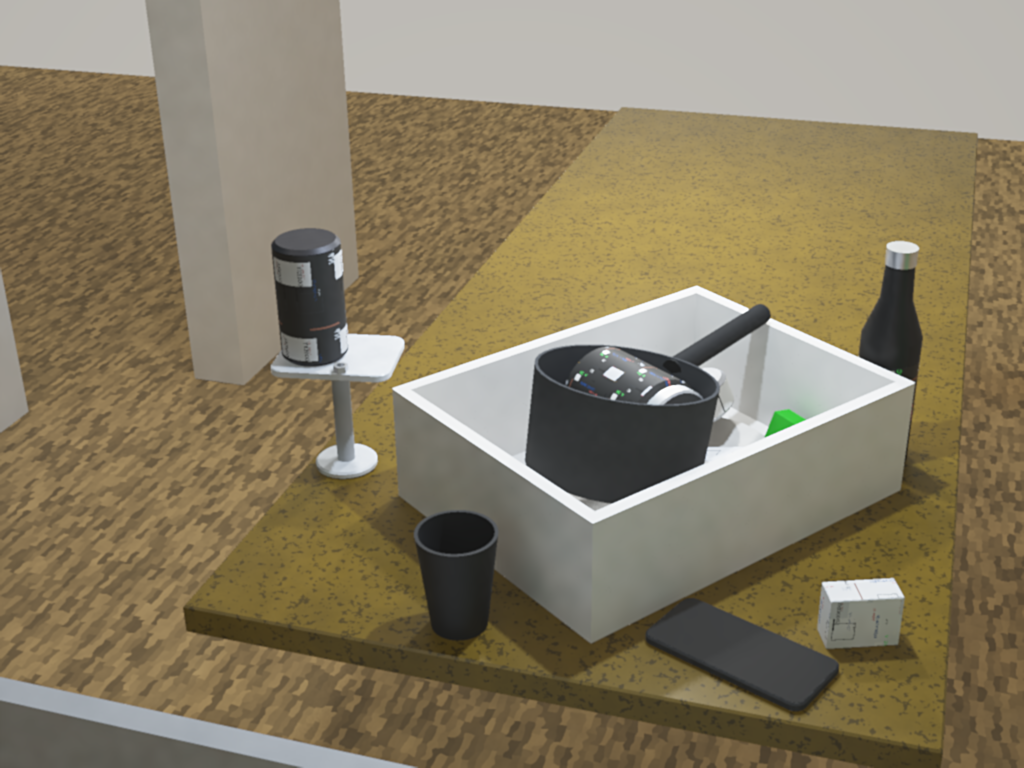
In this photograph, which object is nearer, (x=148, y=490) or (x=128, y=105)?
(x=148, y=490)

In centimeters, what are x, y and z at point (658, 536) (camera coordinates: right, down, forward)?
(12.4, 12.9, 116.5)

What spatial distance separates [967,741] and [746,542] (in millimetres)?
1357

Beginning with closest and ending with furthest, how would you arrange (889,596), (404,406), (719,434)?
(889,596) < (404,406) < (719,434)

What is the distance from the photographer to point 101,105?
19.809ft

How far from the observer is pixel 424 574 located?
114.6 centimetres

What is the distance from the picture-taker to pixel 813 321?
173.3 centimetres

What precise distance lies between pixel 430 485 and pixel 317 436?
6.866 ft

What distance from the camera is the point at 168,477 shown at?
3206 millimetres

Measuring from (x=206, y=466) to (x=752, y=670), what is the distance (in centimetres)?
232.1

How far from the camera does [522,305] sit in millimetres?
1789

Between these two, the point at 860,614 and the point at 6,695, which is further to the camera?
the point at 860,614

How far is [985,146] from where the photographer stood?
5353 mm

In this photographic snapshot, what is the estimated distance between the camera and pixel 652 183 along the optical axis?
2.21m

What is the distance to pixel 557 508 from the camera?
114.4 centimetres

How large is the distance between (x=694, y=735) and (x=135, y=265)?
2.67 meters

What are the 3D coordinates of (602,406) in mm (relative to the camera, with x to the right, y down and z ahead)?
(77, 19, 1179)
